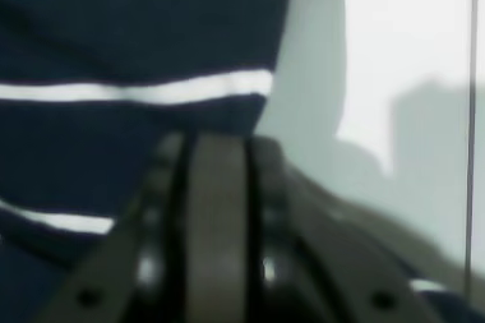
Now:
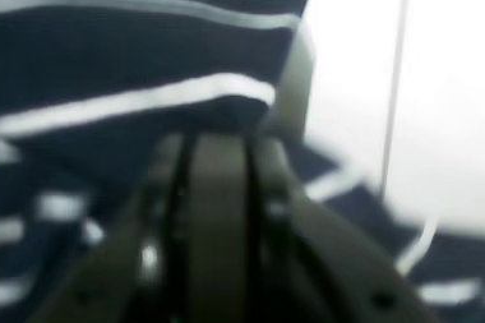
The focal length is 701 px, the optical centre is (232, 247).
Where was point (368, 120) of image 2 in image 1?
out of view
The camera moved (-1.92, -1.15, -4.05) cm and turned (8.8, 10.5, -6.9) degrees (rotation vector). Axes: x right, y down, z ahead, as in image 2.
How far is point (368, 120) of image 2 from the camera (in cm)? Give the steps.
In image 1: out of view, so can't triangulate
Estimated depth ≈ 21.0 cm
